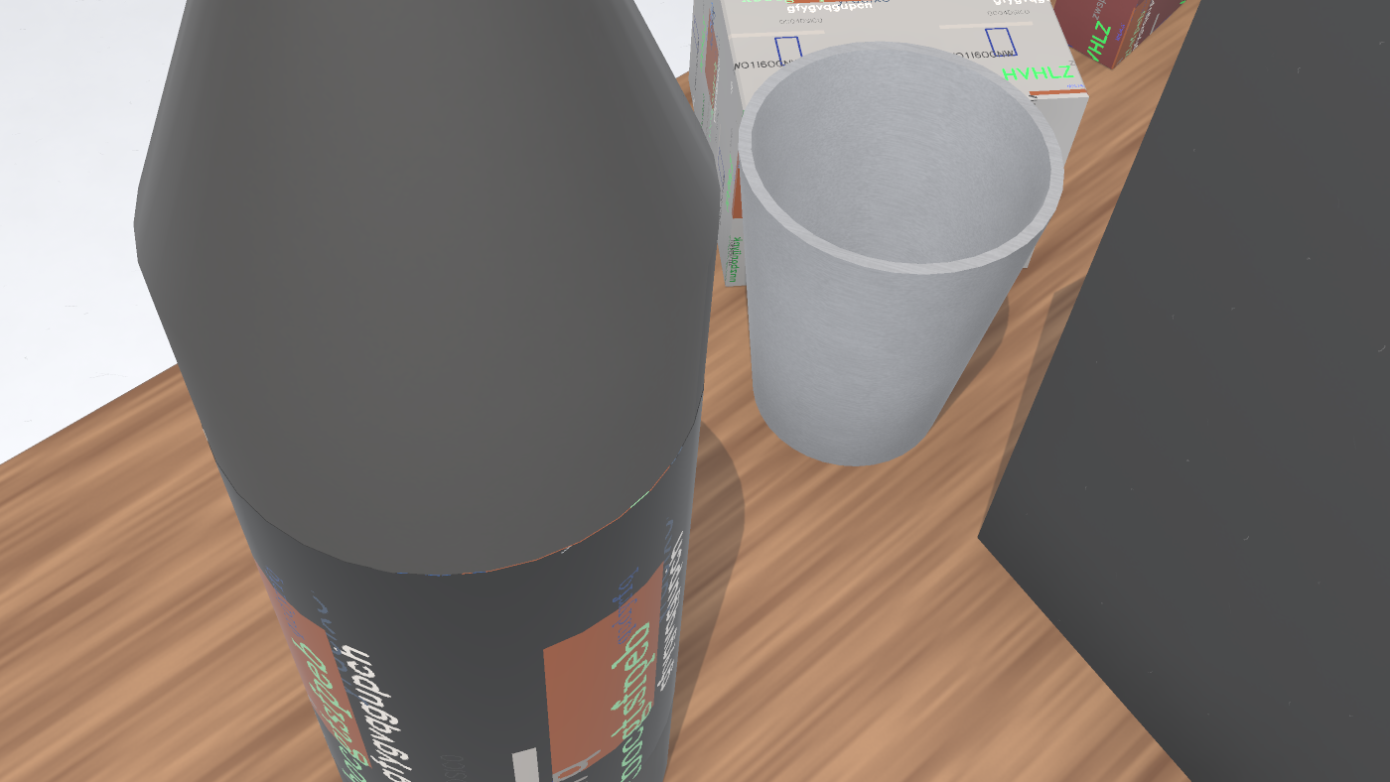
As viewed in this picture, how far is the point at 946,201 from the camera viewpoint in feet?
1.233

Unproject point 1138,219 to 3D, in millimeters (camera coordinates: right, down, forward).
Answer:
(84, -33, 274)

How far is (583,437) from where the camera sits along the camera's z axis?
181 millimetres

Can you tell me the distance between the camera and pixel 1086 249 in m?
0.442

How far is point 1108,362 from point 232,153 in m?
0.200

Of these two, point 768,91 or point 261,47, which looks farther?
point 768,91

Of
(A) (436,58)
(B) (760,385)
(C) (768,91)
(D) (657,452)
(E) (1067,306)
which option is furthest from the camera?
(E) (1067,306)

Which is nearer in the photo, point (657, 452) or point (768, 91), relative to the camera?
point (657, 452)

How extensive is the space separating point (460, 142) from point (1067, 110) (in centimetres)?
26.7

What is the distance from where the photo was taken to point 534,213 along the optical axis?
159 mm

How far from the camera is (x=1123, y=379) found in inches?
11.75

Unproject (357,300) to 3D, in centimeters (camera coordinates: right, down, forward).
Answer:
(-3.7, -1.0, 15.9)

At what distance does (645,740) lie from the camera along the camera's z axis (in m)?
0.287

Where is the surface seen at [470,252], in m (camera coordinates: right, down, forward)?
(-0.025, -0.015, 0.158)

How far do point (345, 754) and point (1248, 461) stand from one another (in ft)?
0.597

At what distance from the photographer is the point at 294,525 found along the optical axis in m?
0.195

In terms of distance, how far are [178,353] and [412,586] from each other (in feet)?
0.147

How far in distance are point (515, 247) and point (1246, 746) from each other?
0.232 m

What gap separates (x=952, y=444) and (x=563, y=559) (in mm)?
214

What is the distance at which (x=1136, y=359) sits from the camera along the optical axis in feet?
0.959

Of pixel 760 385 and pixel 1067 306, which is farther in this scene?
pixel 1067 306

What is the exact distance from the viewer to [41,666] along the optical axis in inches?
13.58

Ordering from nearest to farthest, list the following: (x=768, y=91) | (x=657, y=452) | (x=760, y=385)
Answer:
(x=657, y=452), (x=768, y=91), (x=760, y=385)
